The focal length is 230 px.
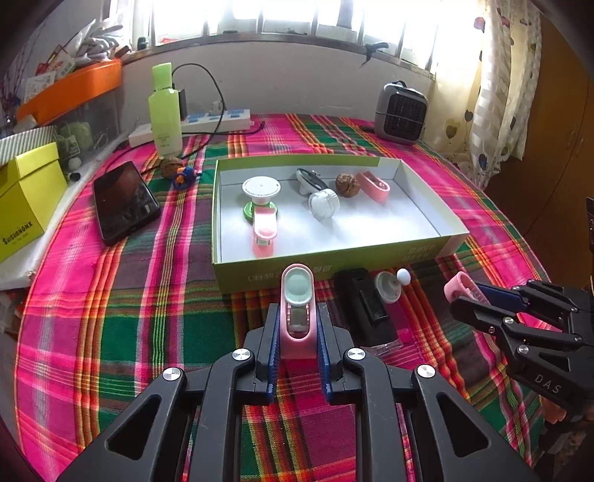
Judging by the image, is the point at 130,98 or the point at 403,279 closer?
the point at 403,279

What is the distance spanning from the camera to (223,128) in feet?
1.20

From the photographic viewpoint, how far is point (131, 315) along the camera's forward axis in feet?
0.45

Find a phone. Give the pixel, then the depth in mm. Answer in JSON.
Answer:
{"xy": [125, 201], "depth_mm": 205}

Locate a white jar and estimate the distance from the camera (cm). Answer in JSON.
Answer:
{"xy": [323, 203], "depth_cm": 20.6}

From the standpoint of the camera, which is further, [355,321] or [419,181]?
[419,181]

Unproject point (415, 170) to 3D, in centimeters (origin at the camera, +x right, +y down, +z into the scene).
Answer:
(20.8, -14.2, 34.3)

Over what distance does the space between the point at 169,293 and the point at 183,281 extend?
15mm

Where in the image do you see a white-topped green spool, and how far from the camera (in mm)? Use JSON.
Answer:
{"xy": [261, 192], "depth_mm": 188}

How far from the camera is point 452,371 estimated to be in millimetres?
129

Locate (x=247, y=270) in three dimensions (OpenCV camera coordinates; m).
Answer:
(-0.032, 0.012, 0.143)

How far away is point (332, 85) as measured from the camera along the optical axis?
1.665ft

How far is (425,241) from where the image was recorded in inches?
6.76

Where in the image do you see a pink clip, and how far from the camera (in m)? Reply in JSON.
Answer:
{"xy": [264, 231], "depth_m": 0.170}

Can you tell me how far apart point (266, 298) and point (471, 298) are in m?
0.15

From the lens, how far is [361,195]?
26.0cm

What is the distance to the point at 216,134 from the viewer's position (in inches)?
13.12

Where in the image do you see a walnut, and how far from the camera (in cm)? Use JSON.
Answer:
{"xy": [348, 184], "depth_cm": 23.8}

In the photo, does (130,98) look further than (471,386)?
Yes

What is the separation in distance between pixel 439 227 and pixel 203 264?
252 mm

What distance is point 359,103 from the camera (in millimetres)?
559

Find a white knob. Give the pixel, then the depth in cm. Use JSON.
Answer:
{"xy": [389, 284], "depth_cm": 16.0}

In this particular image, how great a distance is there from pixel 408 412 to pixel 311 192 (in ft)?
0.69
